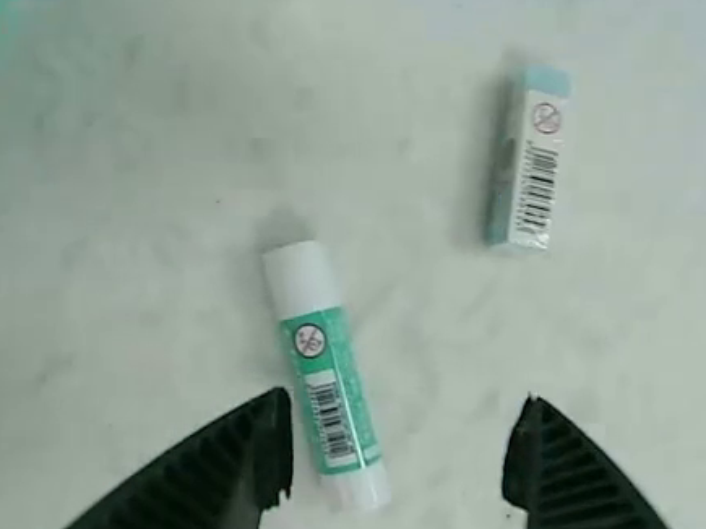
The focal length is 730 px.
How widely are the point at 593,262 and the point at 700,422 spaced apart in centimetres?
6.6

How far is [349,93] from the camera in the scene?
0.795ft

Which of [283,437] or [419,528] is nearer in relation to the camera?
[283,437]

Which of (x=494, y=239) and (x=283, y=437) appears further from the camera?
(x=494, y=239)

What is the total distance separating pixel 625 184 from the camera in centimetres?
25.7

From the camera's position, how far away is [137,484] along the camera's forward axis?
4.10 inches

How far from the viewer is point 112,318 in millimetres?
221

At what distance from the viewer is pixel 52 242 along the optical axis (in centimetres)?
22.0

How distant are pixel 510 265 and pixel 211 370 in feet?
0.342

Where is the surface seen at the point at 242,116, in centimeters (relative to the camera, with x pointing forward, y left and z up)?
(23.5, 3.5, 4.7)

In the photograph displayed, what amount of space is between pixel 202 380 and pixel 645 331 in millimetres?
150

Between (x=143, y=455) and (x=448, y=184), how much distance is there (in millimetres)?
130

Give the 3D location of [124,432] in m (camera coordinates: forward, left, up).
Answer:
(0.218, 0.069, -0.051)

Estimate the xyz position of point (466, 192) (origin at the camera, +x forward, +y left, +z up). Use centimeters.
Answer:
(24.6, -3.8, 2.4)

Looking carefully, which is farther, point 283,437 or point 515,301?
point 515,301

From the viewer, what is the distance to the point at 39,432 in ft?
0.701

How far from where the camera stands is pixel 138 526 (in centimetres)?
9.6

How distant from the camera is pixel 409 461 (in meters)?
0.233

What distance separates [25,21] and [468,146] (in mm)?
145

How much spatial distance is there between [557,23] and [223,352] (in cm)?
16.0

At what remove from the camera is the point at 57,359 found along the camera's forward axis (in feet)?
0.711
